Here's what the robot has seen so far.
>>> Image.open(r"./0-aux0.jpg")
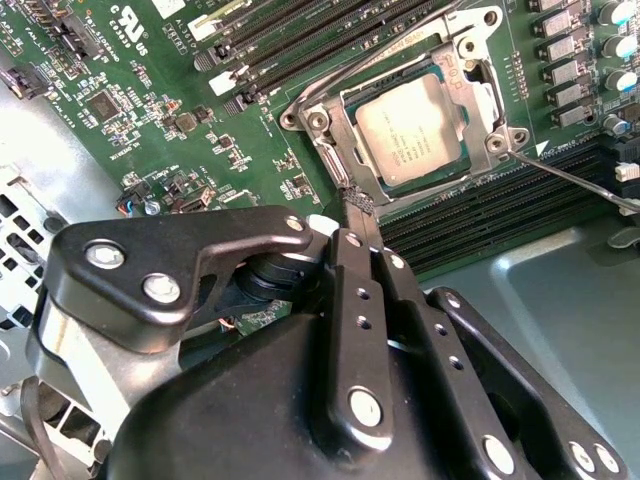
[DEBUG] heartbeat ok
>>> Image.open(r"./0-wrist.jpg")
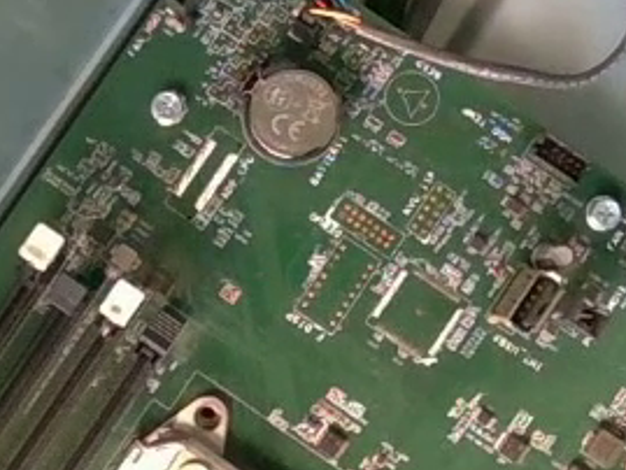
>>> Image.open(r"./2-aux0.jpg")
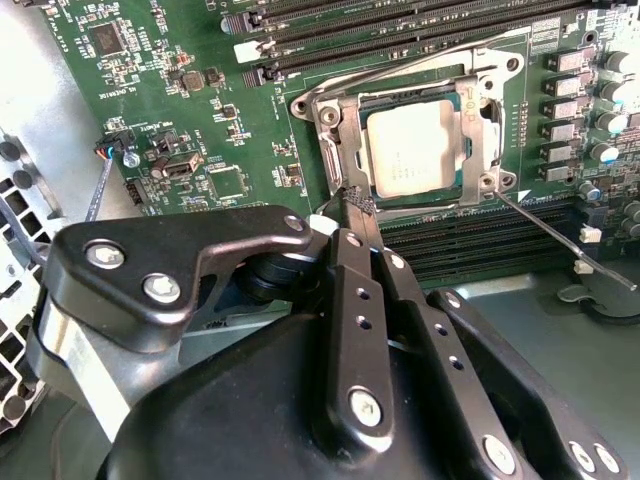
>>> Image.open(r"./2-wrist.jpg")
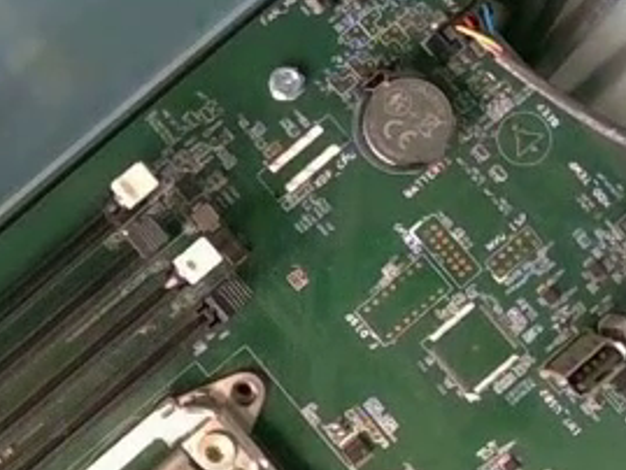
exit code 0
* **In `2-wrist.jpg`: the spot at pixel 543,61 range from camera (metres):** 0.228
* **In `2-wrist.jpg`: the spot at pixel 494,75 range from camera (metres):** 0.212
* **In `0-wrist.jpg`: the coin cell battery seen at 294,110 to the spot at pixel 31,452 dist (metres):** 0.095
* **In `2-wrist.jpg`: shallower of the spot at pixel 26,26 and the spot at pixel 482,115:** spot at pixel 26,26
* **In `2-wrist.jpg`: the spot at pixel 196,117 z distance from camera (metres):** 0.207
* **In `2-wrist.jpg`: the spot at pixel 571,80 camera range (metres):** 0.231
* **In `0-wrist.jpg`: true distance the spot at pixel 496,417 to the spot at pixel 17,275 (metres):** 0.112
